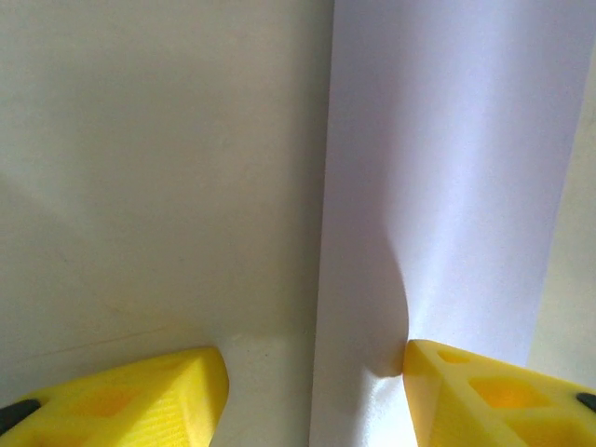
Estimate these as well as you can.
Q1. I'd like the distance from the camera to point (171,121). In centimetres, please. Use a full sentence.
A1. In this image, the depth of point (171,121) is roughly 7.0 centimetres.

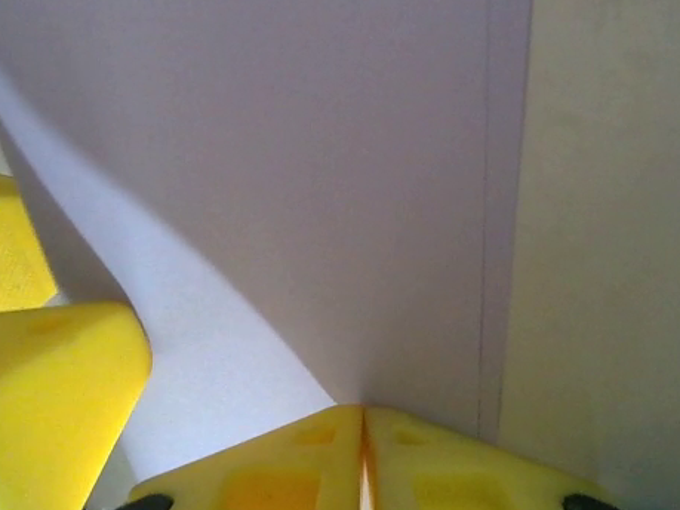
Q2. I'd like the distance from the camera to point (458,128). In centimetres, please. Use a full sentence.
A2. In this image, the depth of point (458,128) is roughly 5.8 centimetres.

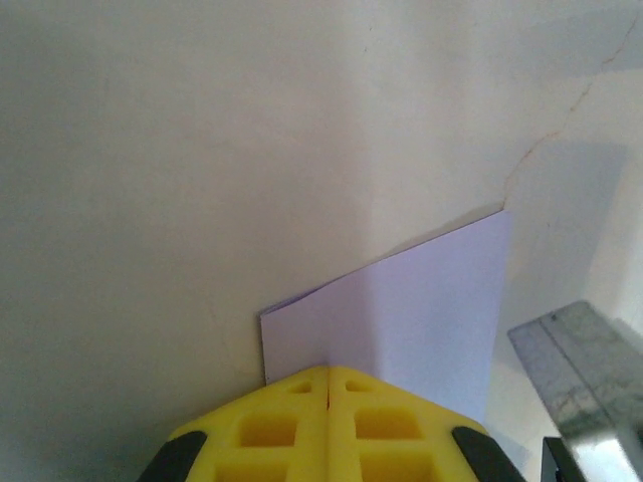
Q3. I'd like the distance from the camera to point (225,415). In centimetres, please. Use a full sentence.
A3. In this image, the depth of point (225,415) is roughly 6.8 centimetres.

